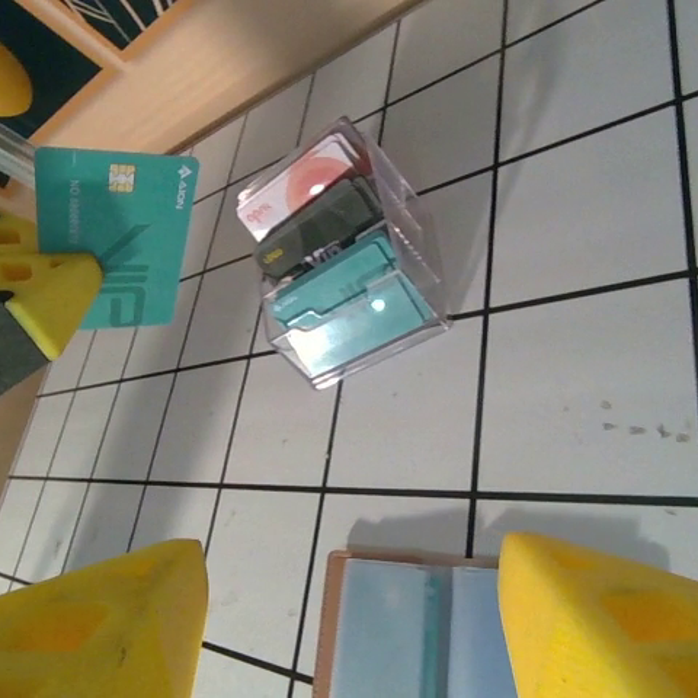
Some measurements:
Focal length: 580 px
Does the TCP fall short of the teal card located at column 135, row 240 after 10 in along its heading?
no
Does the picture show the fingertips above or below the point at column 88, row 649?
above
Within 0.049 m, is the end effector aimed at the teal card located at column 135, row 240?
no
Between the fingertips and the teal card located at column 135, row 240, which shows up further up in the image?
the teal card located at column 135, row 240
